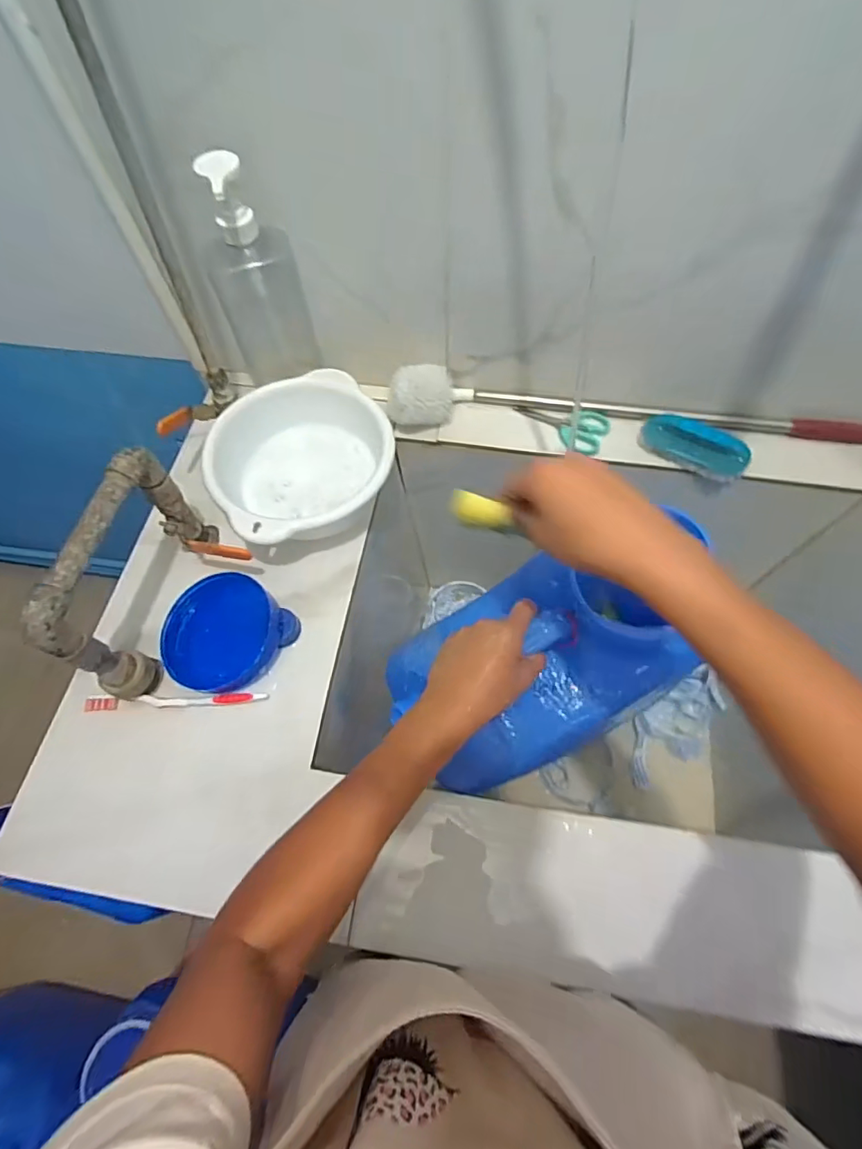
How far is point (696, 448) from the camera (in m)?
0.61
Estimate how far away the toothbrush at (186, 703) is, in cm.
52.1
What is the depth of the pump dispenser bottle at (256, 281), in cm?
56.0
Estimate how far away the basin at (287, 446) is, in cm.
60.3
